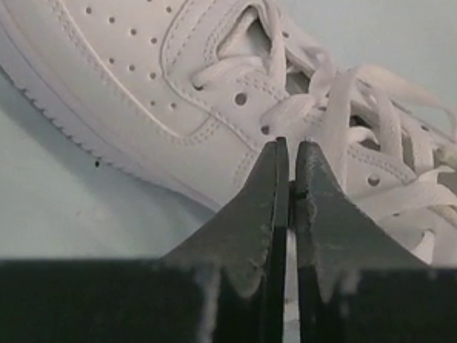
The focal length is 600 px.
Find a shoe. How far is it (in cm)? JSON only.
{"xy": [114, 11], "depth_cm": 19.0}
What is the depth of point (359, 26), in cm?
35.9
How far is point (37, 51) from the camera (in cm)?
19.7
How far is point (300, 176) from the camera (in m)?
0.119
